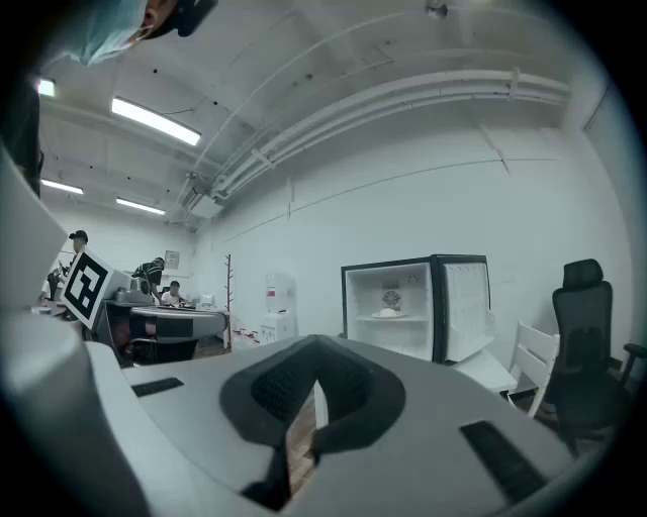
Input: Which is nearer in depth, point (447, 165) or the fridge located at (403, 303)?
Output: The fridge located at (403, 303).
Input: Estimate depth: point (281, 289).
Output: 1.602 metres.
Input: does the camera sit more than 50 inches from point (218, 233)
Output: Yep.
